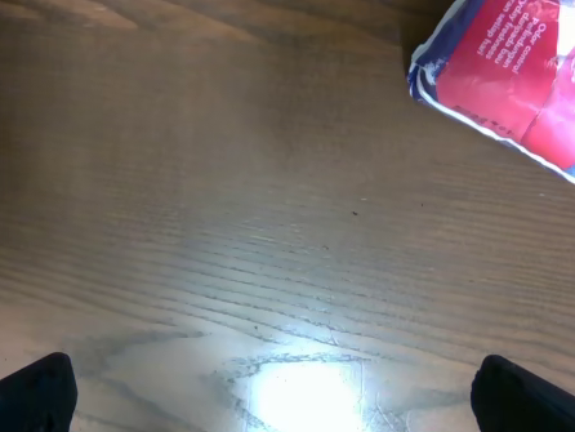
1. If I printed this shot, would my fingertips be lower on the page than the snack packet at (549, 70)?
Yes.
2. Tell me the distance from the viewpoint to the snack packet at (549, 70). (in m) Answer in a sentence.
The snack packet at (549, 70) lies at roughly 0.176 m from the camera.
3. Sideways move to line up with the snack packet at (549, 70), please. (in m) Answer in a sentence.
I need to move sideways to line up with the snack packet at (549, 70), and the move is 0.119 m to the right.
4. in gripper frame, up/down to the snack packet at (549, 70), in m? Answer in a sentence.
Relative to where the jaws point in the wrist view, the snack packet at (549, 70) is 0.056 m up.
